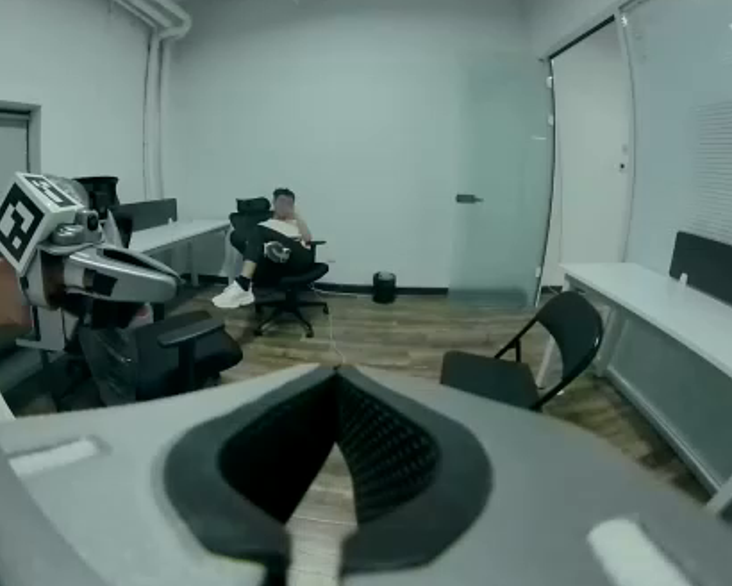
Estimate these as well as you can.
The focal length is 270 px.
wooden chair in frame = No.
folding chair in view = Yes.
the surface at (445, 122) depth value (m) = 2.05
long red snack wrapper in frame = No.
